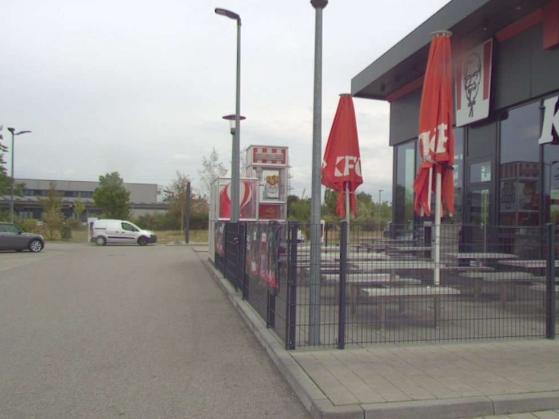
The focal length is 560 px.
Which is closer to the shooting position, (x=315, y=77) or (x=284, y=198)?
(x=315, y=77)

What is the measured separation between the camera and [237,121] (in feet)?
41.0

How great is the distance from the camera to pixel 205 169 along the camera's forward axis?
61443 millimetres

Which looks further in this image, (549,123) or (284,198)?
(284,198)

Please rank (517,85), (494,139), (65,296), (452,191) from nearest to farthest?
(452,191)
(65,296)
(517,85)
(494,139)

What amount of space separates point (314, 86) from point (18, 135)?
92.6 feet

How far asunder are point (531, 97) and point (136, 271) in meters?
11.5

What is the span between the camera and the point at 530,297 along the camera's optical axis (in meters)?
9.56

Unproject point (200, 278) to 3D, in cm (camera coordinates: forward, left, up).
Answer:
(1394, 194, -166)

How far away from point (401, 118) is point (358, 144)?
7274mm

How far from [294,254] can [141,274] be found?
10.9m

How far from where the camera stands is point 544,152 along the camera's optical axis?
12162mm

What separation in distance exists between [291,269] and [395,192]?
15.2 m

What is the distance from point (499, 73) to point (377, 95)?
7.59m

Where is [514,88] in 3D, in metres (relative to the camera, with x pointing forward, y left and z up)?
(12.95, -5.61, 2.82)

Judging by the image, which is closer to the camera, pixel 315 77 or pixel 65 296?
pixel 315 77

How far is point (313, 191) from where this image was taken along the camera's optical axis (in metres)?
5.96

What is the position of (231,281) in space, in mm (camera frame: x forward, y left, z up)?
(11568, 959, -1439)

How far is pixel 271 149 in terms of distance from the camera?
60.6ft

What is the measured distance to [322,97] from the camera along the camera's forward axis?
595 cm

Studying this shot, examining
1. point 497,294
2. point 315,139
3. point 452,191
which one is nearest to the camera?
point 315,139

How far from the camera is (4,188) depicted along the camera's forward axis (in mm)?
30170

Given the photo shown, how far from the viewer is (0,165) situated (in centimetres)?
2987
